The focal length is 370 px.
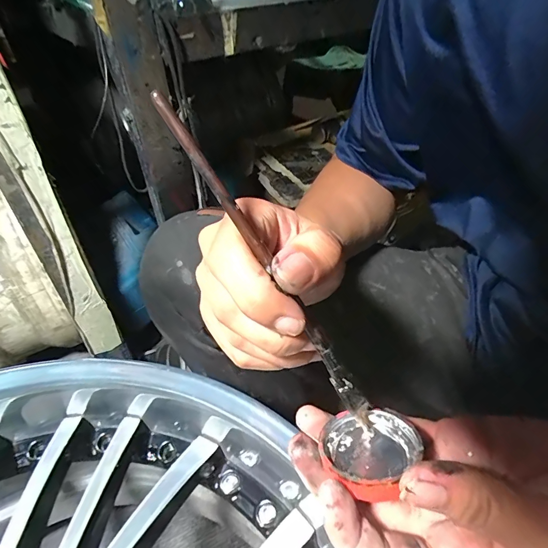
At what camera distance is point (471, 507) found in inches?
5.49

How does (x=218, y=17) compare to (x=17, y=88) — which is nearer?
(x=218, y=17)

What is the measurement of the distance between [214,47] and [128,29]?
10.2 centimetres

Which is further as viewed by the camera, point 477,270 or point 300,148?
point 300,148

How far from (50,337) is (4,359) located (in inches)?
2.51

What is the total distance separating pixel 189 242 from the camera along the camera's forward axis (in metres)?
0.334

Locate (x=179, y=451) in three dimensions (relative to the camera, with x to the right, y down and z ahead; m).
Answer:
(-0.083, 0.156, 0.328)

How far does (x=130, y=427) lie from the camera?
320mm

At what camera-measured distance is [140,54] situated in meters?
0.405

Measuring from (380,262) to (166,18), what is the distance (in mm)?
350

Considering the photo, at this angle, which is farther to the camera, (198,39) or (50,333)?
(50,333)

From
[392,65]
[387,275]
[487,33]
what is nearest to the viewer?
[487,33]

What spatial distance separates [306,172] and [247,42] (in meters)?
0.369

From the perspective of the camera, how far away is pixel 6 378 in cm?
30.6

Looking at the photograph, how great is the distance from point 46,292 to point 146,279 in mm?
263

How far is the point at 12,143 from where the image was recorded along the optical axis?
0.361m

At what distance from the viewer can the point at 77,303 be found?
482 millimetres

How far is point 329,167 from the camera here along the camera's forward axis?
414mm

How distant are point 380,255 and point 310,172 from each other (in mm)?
473

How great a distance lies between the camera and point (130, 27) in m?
0.387

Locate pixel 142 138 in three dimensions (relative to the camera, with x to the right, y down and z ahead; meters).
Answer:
(-0.161, -0.166, 0.456)

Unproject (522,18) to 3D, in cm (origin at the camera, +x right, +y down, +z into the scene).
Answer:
(14.5, -14.9, 21.8)

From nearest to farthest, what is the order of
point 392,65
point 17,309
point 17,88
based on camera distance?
point 392,65 → point 17,309 → point 17,88
